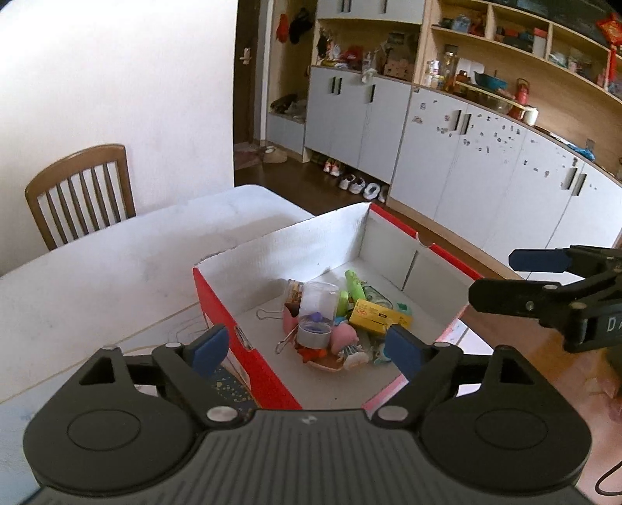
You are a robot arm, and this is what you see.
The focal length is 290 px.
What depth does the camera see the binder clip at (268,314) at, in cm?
38.0
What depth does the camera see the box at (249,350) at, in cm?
23.0
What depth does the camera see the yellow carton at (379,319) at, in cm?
32.3
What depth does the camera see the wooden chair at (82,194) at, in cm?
87.8
